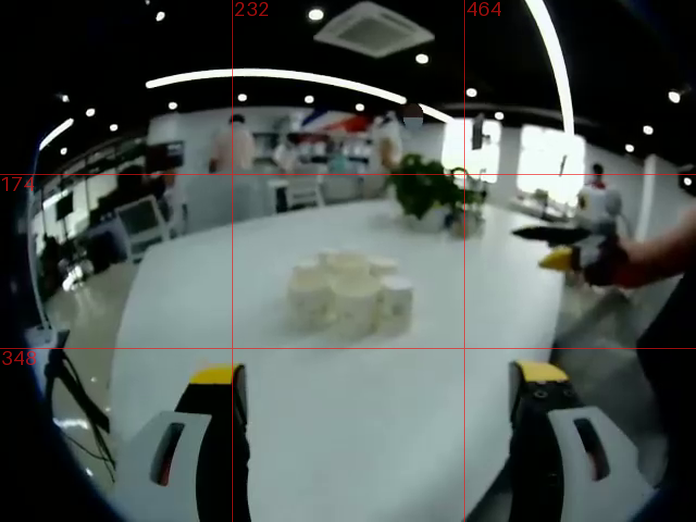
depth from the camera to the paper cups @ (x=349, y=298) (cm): 31.5
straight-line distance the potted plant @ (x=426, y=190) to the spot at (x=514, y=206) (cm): 287.3
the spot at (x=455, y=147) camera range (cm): 491.8
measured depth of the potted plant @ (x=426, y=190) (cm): 79.3
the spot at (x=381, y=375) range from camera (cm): 28.8
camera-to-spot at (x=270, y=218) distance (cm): 104.2
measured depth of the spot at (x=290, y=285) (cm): 33.9
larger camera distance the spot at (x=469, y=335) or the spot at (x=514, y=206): spot at (x=514, y=206)
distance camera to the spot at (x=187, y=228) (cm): 83.3
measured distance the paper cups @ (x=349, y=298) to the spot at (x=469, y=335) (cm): 21.7
